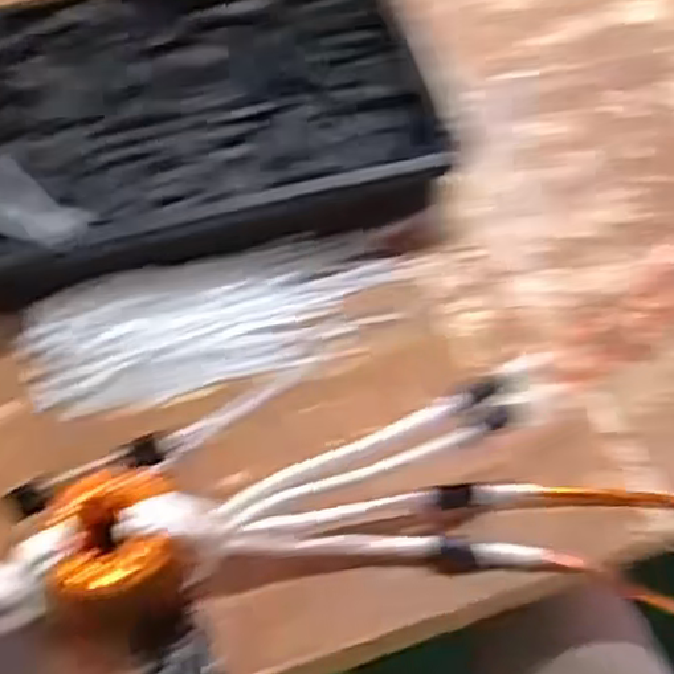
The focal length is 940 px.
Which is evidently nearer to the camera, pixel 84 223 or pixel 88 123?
pixel 84 223

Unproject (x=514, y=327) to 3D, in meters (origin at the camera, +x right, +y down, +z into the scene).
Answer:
(0.114, -0.005, 0.611)

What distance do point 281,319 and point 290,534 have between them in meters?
0.158

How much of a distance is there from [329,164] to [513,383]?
22.6 cm

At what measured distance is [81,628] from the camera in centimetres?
48.3

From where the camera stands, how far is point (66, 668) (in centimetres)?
47.8

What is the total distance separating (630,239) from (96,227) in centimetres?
35.0

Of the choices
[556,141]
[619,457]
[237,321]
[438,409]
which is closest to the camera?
[438,409]

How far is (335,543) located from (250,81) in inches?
13.59

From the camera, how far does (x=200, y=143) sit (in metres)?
0.655

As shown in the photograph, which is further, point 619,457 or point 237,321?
point 237,321

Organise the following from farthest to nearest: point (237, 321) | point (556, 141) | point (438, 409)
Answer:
point (556, 141), point (237, 321), point (438, 409)

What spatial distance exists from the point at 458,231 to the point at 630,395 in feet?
0.513

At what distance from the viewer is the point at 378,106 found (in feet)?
2.184

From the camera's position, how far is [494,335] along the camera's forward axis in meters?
0.616

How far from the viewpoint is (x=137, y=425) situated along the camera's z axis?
23.10 inches

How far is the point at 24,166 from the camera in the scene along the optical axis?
645 millimetres

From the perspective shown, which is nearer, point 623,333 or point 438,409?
point 438,409

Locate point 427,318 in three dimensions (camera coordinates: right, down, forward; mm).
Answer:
(57, -11, 604)

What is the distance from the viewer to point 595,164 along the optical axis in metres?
0.655

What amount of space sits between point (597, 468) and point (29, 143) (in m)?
0.438

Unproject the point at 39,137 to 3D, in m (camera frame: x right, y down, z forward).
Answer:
(-0.211, -0.141, 0.659)

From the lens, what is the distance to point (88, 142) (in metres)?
0.661
